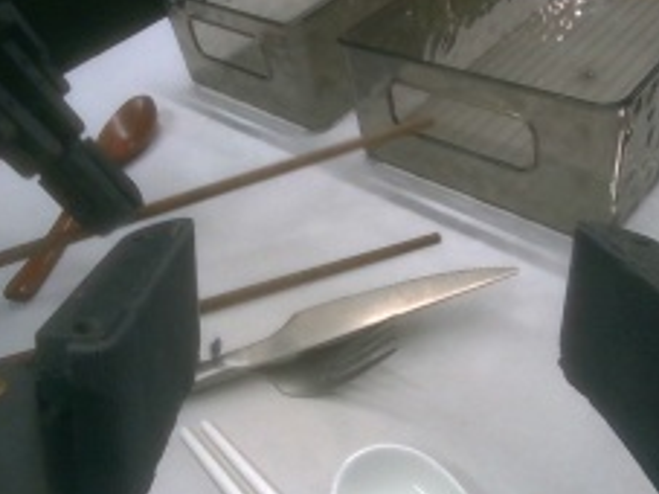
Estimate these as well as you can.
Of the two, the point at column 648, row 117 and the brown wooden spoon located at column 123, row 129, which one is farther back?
the brown wooden spoon located at column 123, row 129
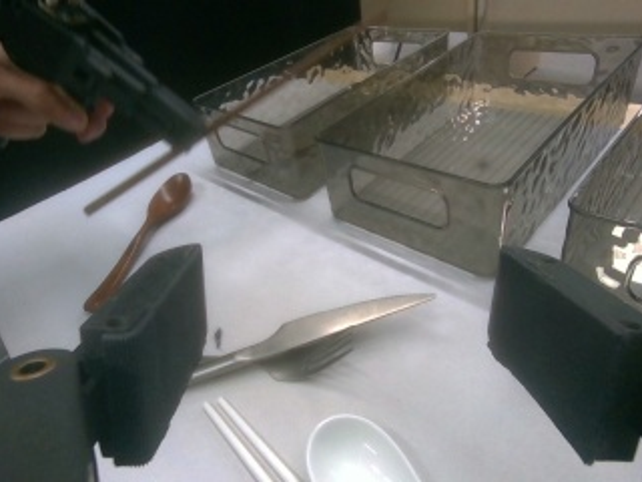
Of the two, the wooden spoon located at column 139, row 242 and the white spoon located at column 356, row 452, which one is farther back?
the wooden spoon
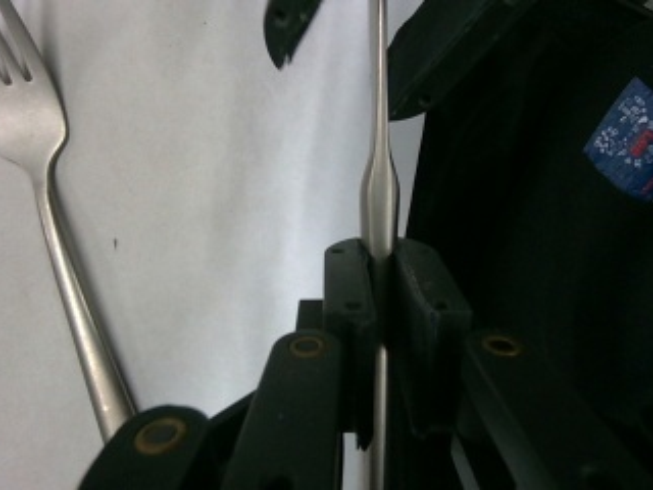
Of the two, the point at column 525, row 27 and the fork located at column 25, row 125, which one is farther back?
the point at column 525, row 27
